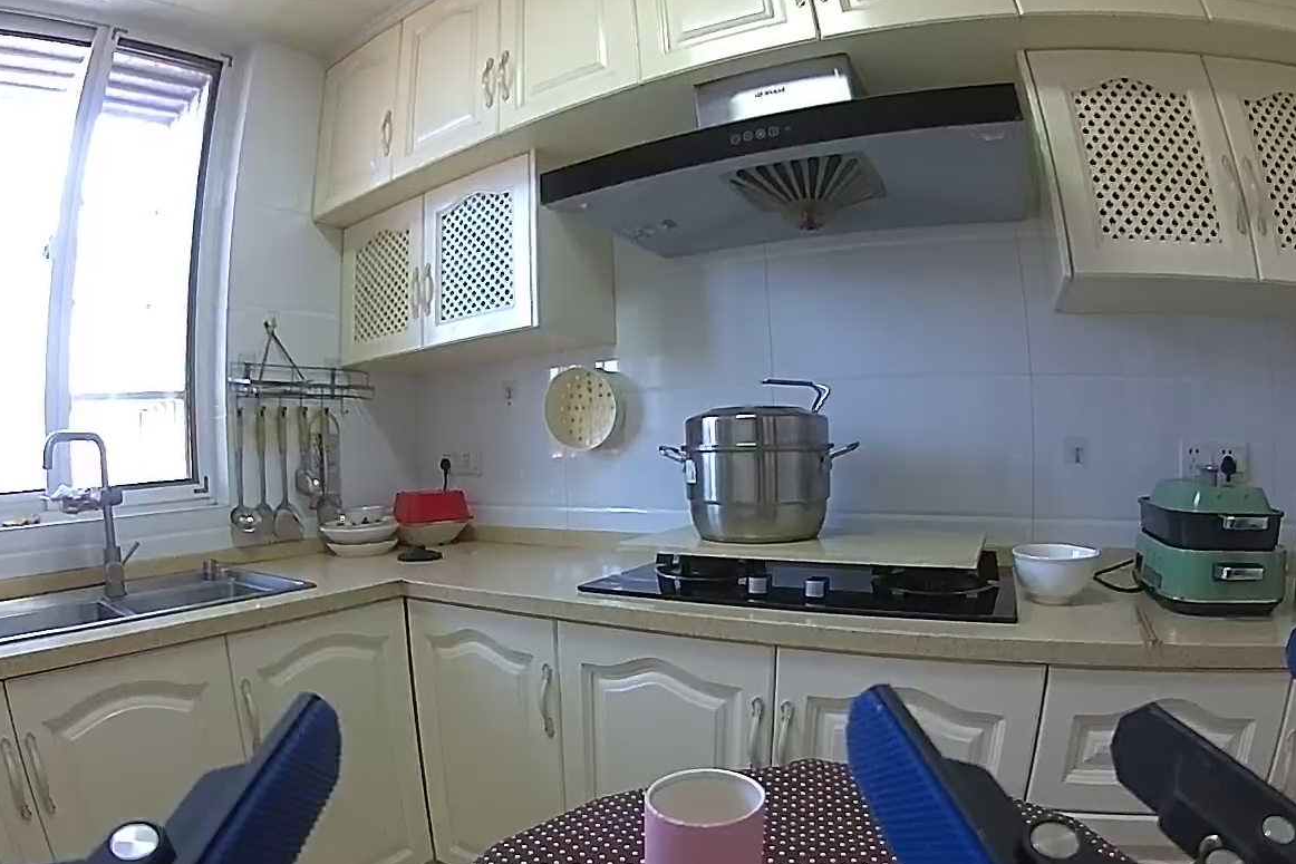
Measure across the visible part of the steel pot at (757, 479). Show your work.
Real span ≈ 31.3 cm
Opposite edges: (688, 509), (829, 440)
Span in pixels = √((829 - 688)² + (509 - 440)²) = 157 px
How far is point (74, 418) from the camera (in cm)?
130.9
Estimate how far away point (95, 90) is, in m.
1.199
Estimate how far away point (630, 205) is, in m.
1.331
